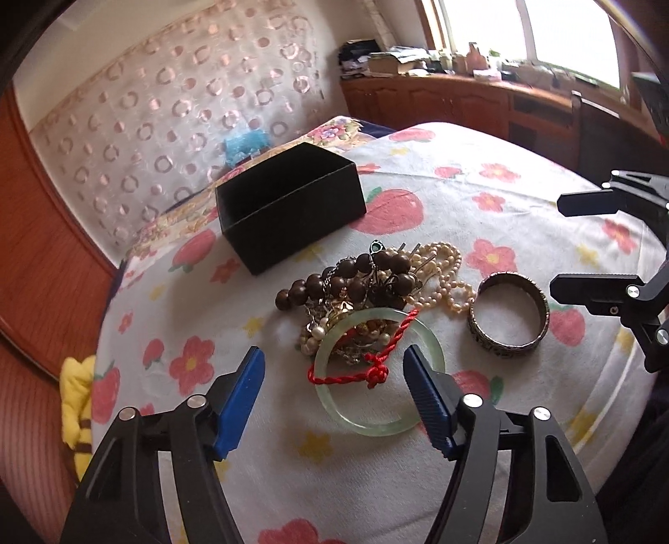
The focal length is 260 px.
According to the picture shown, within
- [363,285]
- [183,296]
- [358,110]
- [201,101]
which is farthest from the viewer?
[358,110]

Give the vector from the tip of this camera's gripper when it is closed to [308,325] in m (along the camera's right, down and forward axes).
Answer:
(-0.015, -0.010, 0.026)

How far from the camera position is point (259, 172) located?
0.28m

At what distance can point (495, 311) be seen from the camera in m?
0.15

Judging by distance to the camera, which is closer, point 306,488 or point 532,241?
point 306,488

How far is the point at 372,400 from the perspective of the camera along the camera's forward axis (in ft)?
0.44

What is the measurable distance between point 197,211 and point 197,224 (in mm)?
144

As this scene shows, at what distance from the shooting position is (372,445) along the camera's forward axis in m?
0.12

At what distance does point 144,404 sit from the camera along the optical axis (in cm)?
16.8

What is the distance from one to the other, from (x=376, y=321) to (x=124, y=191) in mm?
2201

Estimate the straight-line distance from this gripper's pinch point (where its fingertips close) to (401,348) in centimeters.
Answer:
4.7

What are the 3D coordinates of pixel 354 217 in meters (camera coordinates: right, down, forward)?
(0.020, -0.064, 0.241)

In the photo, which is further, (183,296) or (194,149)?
(194,149)

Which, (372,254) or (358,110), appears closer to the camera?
(372,254)

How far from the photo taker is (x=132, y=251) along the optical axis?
968mm

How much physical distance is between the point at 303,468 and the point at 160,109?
2.15 m

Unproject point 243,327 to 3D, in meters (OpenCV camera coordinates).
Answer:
(-0.073, 0.035, 0.196)

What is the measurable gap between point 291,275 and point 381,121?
2003 millimetres

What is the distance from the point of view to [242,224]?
7.61 inches

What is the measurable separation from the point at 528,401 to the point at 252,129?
2198 mm

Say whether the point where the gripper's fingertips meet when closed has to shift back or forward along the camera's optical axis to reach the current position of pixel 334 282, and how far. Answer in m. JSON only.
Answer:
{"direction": "forward", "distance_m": 0.032}

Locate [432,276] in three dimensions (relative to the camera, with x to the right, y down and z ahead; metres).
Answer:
(0.070, -0.006, 0.174)

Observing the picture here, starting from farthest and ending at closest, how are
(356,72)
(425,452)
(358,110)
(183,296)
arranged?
(358,110), (356,72), (183,296), (425,452)

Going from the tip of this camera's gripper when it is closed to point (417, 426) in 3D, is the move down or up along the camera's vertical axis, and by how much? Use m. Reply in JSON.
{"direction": "down", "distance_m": 0.042}

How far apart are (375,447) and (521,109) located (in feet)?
4.57

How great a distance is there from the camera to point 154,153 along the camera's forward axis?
1.39 m

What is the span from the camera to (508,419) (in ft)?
0.21
